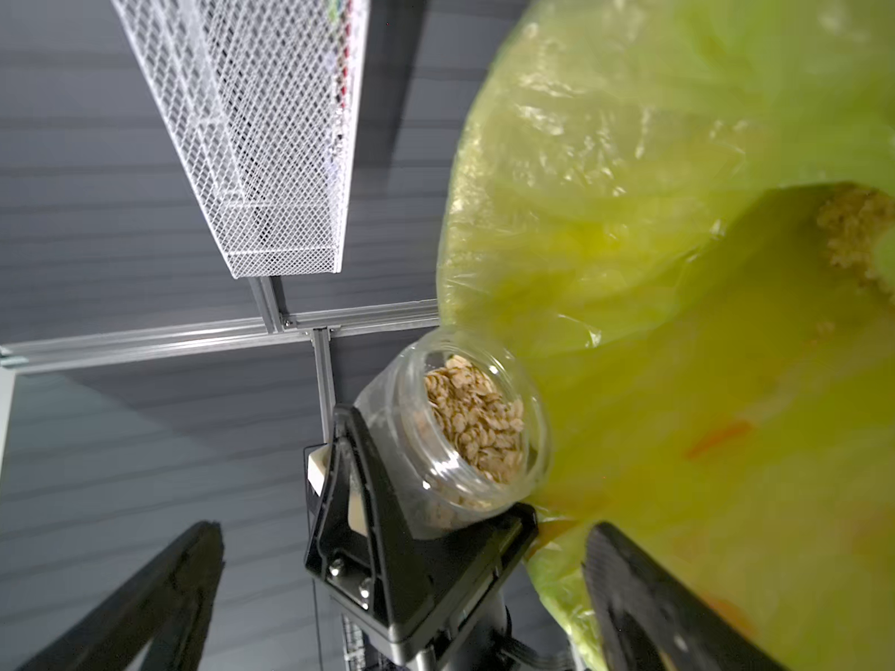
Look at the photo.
What left-right shift would put the TCP in line with the jar at (447, 495)?
1.5 cm to the right.
How far should I advance the hand so its fingertips are level with the jar at (447, 495)?
[1] 4.1 cm
[2] 10.9 cm
[3] 6.7 cm
1
